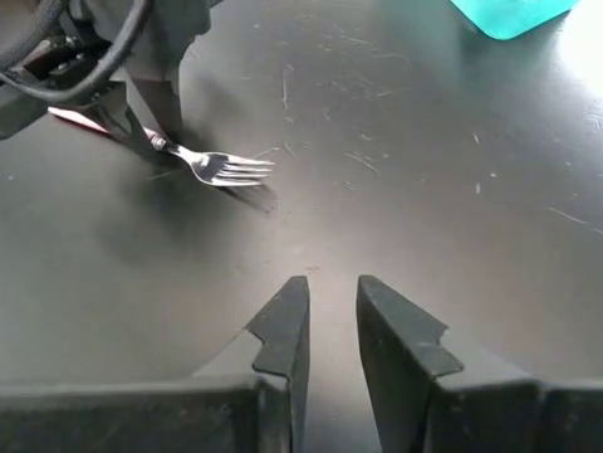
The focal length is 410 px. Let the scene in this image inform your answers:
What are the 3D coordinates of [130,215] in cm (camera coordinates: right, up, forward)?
(-12.2, 0.8, 28.7)

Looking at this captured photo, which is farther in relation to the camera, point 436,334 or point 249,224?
point 249,224

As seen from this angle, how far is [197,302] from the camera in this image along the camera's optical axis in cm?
26.4

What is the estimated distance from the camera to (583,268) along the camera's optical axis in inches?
11.01

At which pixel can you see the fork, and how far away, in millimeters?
[214, 164], 305 millimeters

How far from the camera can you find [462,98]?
13.29 inches

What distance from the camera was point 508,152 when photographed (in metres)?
0.317

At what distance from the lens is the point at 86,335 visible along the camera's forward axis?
0.254 meters

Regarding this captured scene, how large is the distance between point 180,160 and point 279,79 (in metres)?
0.109

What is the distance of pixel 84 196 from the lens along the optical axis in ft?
0.958

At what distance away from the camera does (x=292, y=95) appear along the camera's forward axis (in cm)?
33.4

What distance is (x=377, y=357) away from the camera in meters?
0.084

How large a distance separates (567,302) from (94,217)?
1.080ft

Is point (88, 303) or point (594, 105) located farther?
point (594, 105)

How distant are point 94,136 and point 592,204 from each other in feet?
1.248

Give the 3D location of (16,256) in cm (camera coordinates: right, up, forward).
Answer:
(-19.3, -2.0, 27.3)

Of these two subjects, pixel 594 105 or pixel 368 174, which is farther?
pixel 594 105

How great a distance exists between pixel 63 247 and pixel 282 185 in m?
0.157
